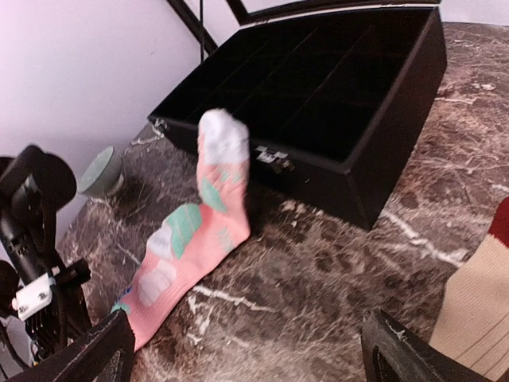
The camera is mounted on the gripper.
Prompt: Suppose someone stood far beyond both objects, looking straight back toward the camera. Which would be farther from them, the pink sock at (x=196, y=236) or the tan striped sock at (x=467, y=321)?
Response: The tan striped sock

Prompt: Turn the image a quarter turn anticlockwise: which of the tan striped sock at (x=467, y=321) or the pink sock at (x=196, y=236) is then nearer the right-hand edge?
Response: The tan striped sock

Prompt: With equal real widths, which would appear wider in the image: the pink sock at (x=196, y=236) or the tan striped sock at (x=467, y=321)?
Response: The tan striped sock

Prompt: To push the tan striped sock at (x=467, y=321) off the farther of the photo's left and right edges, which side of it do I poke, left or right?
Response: Right

